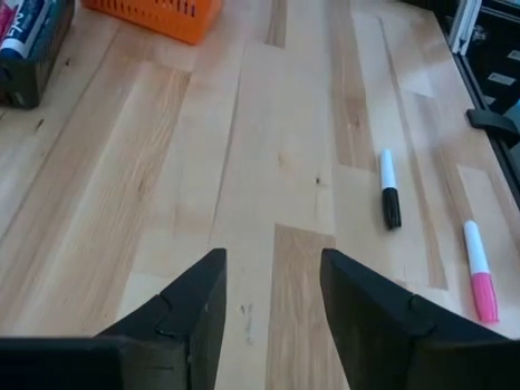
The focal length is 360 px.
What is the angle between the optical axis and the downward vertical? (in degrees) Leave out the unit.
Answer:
39
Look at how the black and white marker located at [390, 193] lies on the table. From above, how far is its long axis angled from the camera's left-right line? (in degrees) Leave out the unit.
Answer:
83
